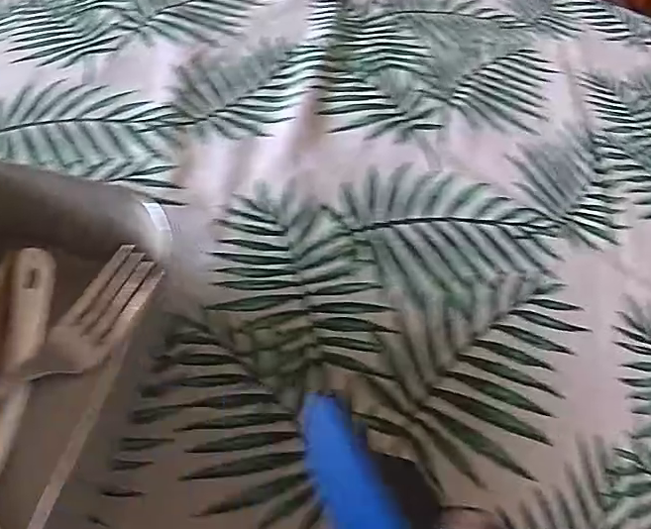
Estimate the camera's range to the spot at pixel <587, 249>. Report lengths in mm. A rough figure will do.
Maybe 308 mm.
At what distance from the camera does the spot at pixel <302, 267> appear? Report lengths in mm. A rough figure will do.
It's 271 mm away.
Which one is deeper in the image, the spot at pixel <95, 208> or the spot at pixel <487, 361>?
I'd go with the spot at pixel <487, 361>.
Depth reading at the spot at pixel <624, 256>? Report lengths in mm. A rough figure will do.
Roughly 310 mm.
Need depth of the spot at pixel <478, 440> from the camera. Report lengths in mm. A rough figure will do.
Approximately 237 mm.
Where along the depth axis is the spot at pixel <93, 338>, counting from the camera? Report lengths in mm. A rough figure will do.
227 mm from the camera.
